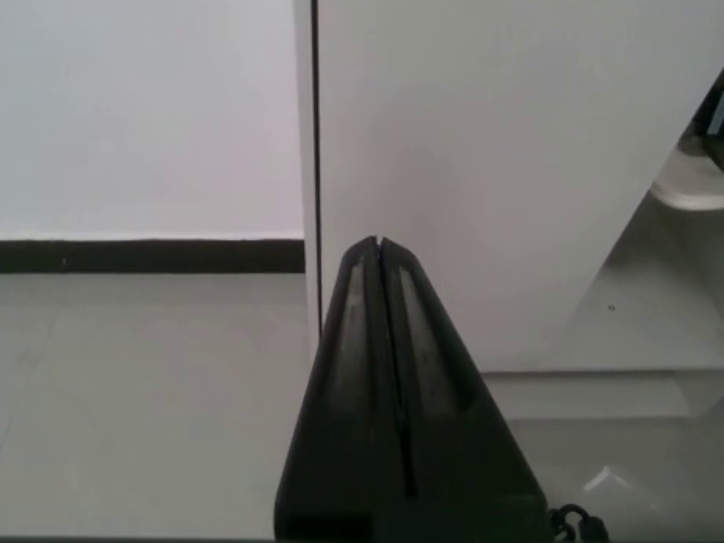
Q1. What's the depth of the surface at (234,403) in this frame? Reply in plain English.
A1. From the viewpoint of this photo, the surface at (234,403) is 71.7 cm away.

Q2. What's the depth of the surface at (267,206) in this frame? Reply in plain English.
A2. From the viewpoint of this photo, the surface at (267,206) is 76.6 cm away.

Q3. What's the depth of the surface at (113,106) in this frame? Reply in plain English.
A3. From the viewpoint of this photo, the surface at (113,106) is 63.6 cm away.

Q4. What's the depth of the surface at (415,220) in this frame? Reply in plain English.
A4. From the viewpoint of this photo, the surface at (415,220) is 42.0 cm away.

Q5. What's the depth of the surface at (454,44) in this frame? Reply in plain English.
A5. From the viewpoint of this photo, the surface at (454,44) is 31.4 cm away.

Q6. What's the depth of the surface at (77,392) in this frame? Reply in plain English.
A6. From the viewpoint of this photo, the surface at (77,392) is 71.1 cm away.

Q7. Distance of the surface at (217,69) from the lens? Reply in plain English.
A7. Judging by eye, the surface at (217,69) is 61.2 cm from the camera.

